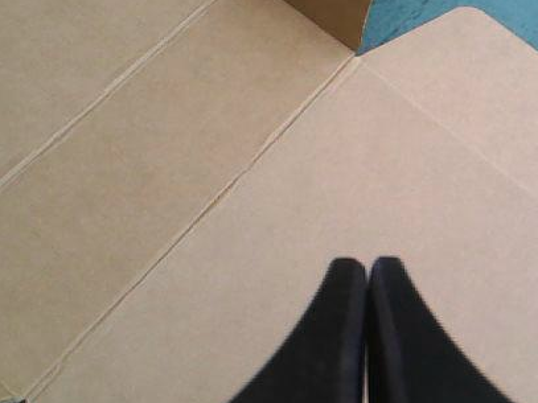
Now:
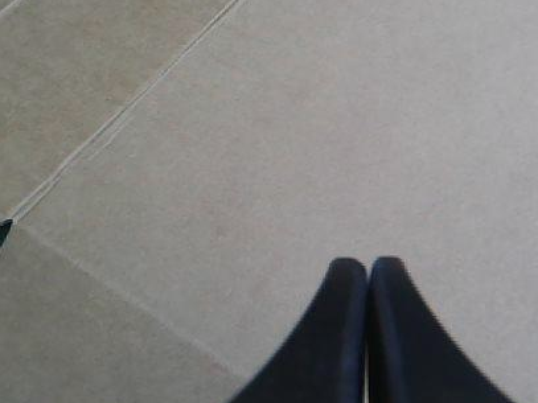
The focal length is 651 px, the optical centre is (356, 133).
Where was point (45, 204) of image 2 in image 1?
[51, 386]
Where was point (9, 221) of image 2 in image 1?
[24, 401]
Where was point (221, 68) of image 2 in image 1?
[206, 263]
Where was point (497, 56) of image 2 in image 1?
[431, 282]
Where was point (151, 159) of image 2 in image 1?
[140, 352]
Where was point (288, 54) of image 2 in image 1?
[264, 256]
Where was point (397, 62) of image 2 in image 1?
hidden
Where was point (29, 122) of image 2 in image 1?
[39, 300]
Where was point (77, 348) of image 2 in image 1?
out of view
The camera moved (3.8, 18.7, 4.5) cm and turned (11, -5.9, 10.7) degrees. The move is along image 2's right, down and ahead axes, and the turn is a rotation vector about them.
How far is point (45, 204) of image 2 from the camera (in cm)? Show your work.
Match in image 1: (51, 386)
Lens distortion: small
With the camera's turn undone = (51, 386) rotated by (-11, 5.9, -10.7) degrees = (168, 581)
Parallax in y = 581 − 204 = 377 px
Pixels from centre = 581 − 133 = 448 px
Depth = (focal length × move down − pixels from centre × move ahead) ÷ parallax = (651 × 18.7 − 448 × 4.5) ÷ 377 = (12173.7 − 2016) ÷ 377 = 10157.7 ÷ 377 = 26.9 cm
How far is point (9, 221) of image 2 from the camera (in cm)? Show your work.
Match in image 1: (24, 401)
Lens distortion: small
With the camera's turn undone = (24, 401) rotated by (-11, 5.9, -10.7) degrees = (143, 602)
Parallax in y = 602 − 221 = 381 px
Pixels from centre = 602 − 133 = 469 px
Depth = (focal length × move down − pixels from centre × move ahead) ÷ parallax = (651 × 18.7 − 469 × 4.5) ÷ 381 = (12173.7 − 2110.5) ÷ 381 = 10063.2 ÷ 381 = 26.4 cm
